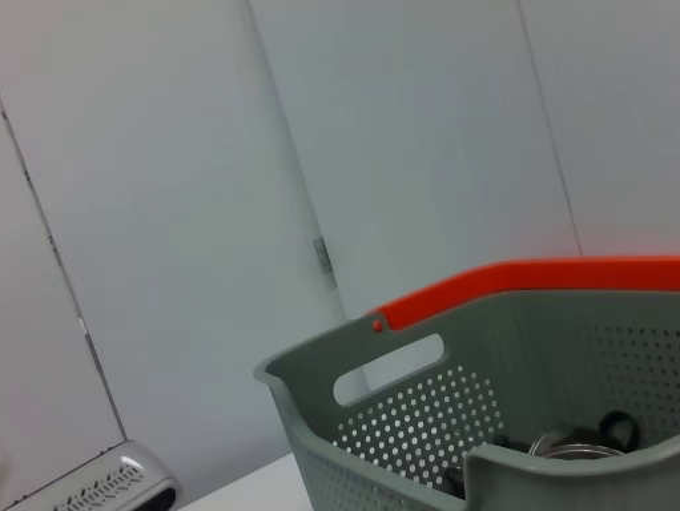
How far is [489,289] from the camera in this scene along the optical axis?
699 millimetres

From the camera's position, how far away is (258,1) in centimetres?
93.1

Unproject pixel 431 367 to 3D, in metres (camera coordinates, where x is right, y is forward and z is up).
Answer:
(0.078, 0.684, -0.096)

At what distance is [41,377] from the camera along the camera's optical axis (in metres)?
0.91

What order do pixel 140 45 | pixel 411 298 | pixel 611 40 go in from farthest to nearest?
pixel 140 45
pixel 411 298
pixel 611 40

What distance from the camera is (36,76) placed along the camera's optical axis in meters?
0.89

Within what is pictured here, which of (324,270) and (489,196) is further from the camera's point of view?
(324,270)

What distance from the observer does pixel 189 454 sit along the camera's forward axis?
0.97m

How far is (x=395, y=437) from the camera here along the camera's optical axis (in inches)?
26.30

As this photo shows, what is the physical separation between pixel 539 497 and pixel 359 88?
0.57 m

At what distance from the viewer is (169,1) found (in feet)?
3.05

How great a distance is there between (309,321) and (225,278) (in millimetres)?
120

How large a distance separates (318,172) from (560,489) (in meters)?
0.66

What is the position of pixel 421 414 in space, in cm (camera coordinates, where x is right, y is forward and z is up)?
(6.8, 68.0, -13.4)

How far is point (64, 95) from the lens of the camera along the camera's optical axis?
2.941ft

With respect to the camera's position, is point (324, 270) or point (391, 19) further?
point (324, 270)

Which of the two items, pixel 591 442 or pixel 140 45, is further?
pixel 140 45

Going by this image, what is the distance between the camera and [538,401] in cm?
69.9

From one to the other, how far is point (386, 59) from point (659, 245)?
0.32 metres

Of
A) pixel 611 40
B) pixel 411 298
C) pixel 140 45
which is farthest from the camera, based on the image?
pixel 140 45

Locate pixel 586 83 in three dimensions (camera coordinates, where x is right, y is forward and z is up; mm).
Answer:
(178, 591, 124)

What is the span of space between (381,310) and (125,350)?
0.39 m

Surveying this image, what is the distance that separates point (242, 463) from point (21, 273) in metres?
0.34
